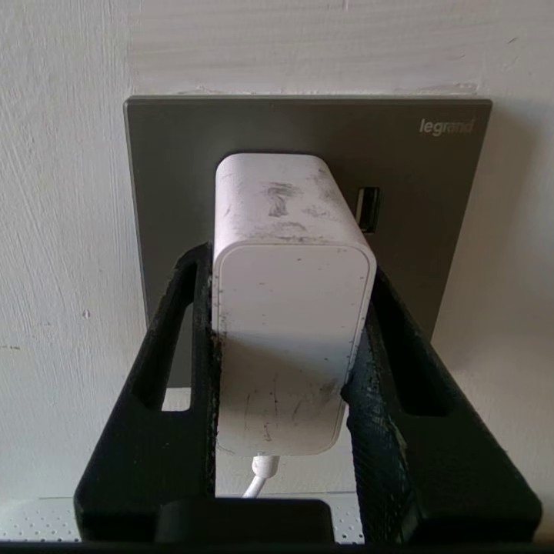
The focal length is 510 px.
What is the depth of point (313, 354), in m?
0.10
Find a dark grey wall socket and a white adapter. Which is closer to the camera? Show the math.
Dark grey wall socket: pixel (170, 155), depth ≈ 12.4 cm
White adapter: pixel (288, 300), depth ≈ 9.5 cm
Compare the depths: 9.5 < 12.4
Closer to the camera: white adapter
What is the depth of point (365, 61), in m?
0.13
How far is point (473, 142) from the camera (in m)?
0.12
